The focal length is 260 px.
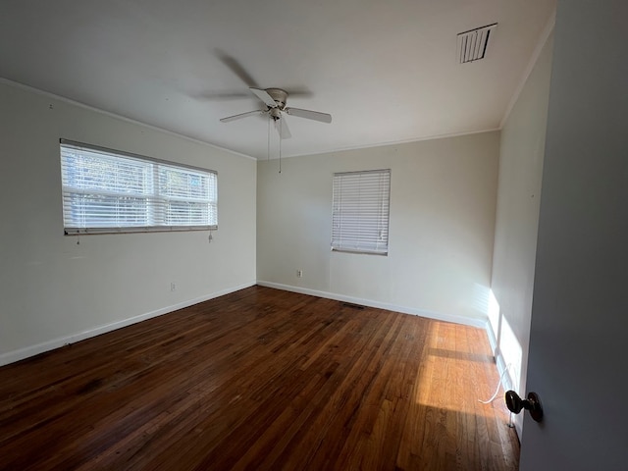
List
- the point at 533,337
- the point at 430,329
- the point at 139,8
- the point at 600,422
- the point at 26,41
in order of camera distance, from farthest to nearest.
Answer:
the point at 430,329
the point at 26,41
the point at 139,8
the point at 533,337
the point at 600,422

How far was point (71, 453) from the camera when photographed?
147cm

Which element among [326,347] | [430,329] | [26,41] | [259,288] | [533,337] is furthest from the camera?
[259,288]

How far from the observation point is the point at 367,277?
13.2 ft

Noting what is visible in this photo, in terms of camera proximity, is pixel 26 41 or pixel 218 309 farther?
pixel 218 309

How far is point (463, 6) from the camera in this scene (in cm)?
138

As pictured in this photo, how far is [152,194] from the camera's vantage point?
338cm

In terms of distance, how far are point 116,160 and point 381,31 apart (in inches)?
123

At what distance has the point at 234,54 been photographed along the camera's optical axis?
1.81 meters

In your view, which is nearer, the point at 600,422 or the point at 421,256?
the point at 600,422

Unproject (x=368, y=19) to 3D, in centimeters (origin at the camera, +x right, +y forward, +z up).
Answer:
(31, 147, 125)

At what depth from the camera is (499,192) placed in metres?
2.89

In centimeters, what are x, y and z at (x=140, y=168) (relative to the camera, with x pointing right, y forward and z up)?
(-220, 325, 86)

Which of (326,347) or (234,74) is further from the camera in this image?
(326,347)

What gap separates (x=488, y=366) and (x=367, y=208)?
2.42 m

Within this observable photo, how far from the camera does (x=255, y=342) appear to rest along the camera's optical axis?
2785 millimetres

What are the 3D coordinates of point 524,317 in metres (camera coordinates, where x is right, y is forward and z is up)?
(1.39, 1.68, -0.54)

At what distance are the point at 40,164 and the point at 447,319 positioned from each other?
491 cm

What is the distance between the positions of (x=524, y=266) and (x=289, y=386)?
1.95 m

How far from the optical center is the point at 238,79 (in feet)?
6.98

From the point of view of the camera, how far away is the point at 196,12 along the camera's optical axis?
1.45 metres

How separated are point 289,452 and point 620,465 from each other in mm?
1593

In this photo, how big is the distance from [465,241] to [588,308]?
10.5 feet
